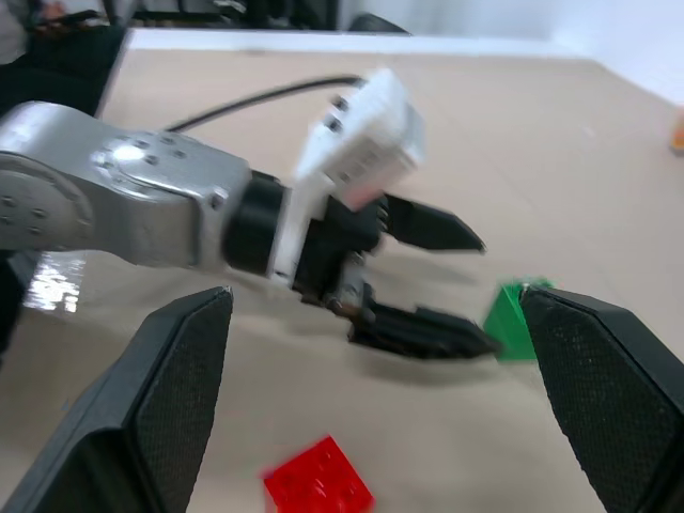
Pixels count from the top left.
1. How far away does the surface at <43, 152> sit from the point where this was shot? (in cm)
17.4 centimetres
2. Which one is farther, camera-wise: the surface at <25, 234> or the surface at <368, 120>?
the surface at <25, 234>
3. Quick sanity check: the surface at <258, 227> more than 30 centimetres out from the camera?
no
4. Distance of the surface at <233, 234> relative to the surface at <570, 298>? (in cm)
15.3 centimetres
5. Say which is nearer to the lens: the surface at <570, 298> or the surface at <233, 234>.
the surface at <570, 298>
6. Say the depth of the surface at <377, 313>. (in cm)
21.2 centimetres
